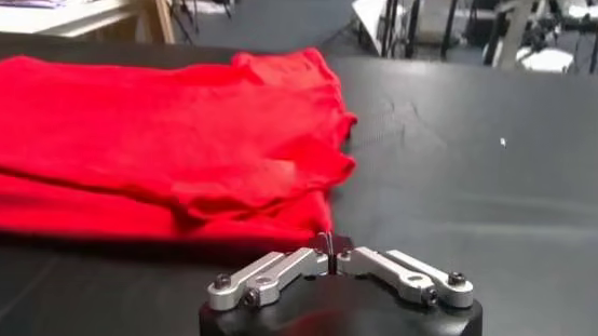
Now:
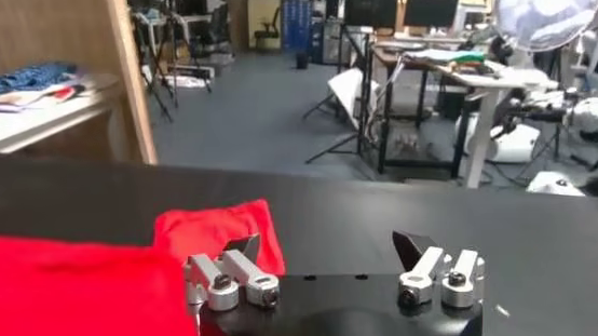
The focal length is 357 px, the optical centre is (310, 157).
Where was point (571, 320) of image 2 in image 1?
[566, 150]
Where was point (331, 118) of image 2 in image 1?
[354, 44]
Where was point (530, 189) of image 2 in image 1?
hidden
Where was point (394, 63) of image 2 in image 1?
out of view
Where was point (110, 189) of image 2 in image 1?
[149, 60]
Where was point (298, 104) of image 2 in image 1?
[320, 30]
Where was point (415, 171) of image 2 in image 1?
hidden
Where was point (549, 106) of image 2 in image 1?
[587, 16]
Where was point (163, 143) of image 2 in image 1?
hidden
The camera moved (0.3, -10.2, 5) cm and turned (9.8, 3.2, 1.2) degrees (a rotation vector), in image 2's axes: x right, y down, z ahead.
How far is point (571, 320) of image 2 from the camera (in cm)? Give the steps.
Match in image 1: (566, 150)
Lens distortion: small
Without the rotation = (566, 150) rotated by (-9.8, -3.2, -1.2) degrees = (540, 206)
Disparity in y = 206 - 320 = -114 px
Pixels from centre = 206 - 157 = 49 px
Depth = (focal length · move down - pixels from centre · move ahead) / disparity = (357 · (-10.2) - 49 · 5) / (-114) = (-3641.4 - 245) / (-114) = -3886.4 / (-114) = 34.1 cm
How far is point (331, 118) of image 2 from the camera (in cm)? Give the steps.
Match in image 1: (354, 44)
Lens distortion: small
Without the rotation = (354, 44) rotated by (-9.8, -3.2, -1.2) degrees = (331, 108)
Disparity in y = 108 - 118 = -10 px
Pixels from centre = 108 - 157 = -49 px
Depth = (focal length · move down - pixels from centre · move ahead) / disparity = (357 · (-10.2) - (-49) · 5) / (-10) = (-3641.4 - (-245)) / (-10) = -3396.4 / (-10) = 339.6 cm
